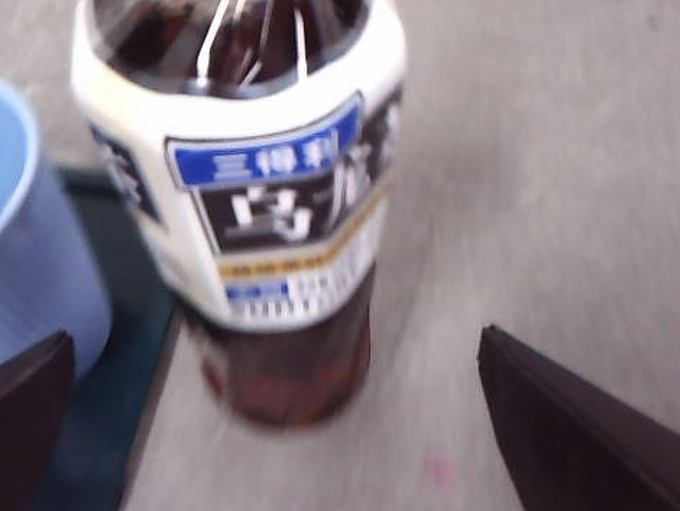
Which way in the onboard image, up or down, gets the tool pointing at the bottle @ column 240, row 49?
Answer:
up
Could you estimate how far the bottle is from the camera? Use cm. A rough figure will do. Spell it out.
Answer:
ten centimetres
